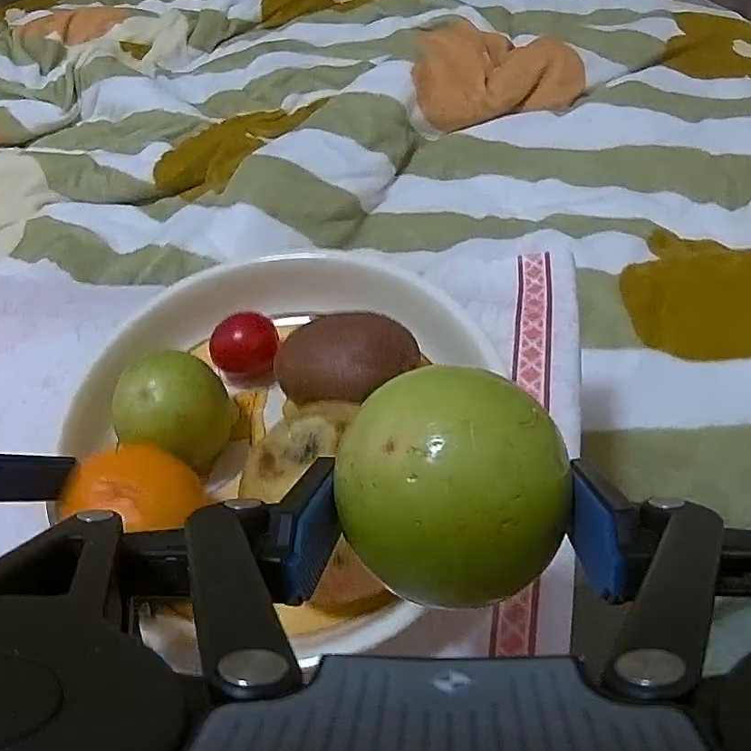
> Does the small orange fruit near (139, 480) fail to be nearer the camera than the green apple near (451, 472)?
Yes
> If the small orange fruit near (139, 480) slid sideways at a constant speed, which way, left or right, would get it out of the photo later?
Right
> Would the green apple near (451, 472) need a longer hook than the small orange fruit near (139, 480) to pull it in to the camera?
No
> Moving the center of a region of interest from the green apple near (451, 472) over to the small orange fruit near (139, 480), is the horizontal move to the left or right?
Left
